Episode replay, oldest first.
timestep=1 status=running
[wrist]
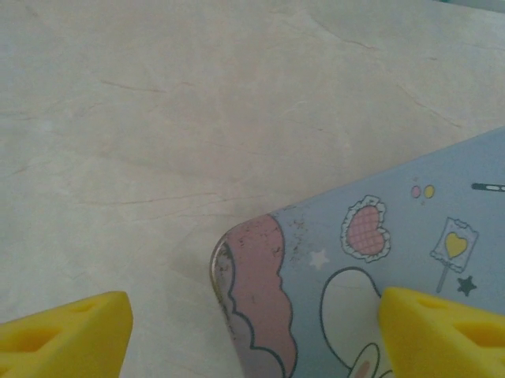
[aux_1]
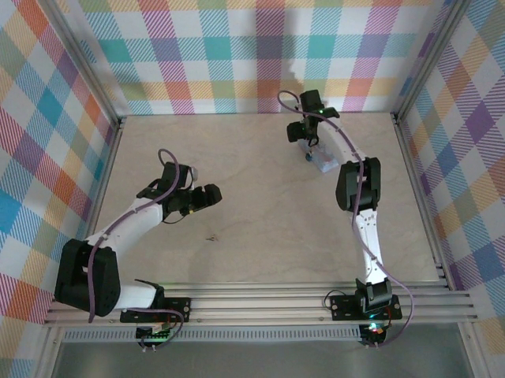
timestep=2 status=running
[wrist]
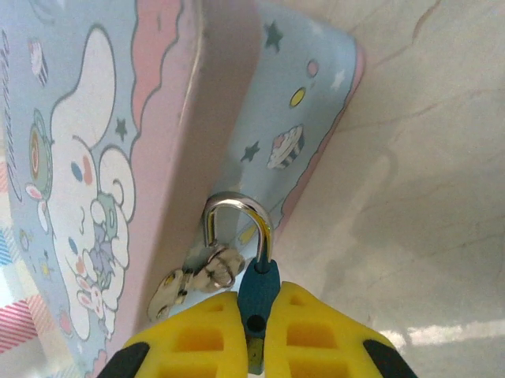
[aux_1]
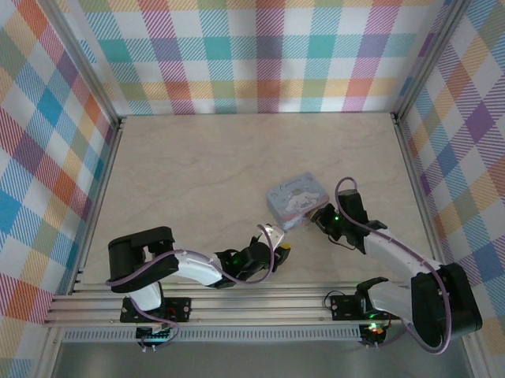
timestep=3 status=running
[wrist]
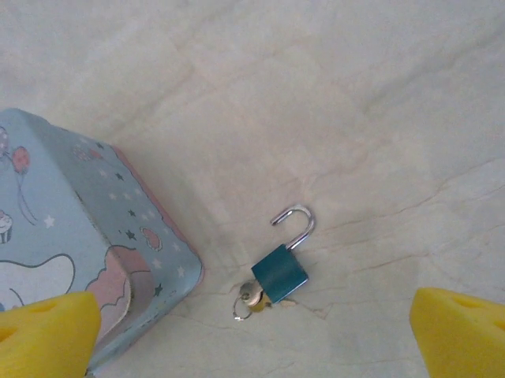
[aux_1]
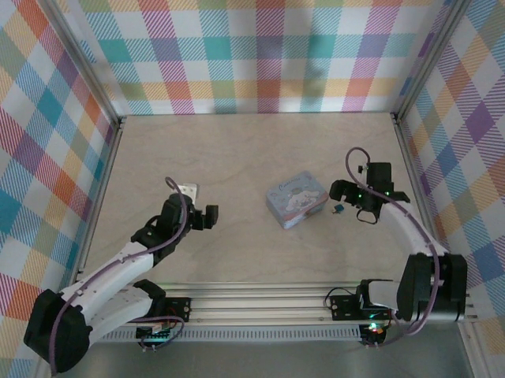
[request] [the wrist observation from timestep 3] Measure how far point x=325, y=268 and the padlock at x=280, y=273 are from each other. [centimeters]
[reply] 2.6cm
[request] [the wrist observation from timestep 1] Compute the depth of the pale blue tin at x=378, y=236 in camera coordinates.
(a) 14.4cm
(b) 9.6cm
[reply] (b) 9.6cm
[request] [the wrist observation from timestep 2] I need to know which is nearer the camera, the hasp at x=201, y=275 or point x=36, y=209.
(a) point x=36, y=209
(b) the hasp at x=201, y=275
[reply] (b) the hasp at x=201, y=275
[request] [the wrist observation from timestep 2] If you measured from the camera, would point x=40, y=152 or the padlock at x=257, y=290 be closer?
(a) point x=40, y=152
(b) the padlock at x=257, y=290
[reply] (b) the padlock at x=257, y=290
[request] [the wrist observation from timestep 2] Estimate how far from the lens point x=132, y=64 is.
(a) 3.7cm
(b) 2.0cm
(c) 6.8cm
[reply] (c) 6.8cm
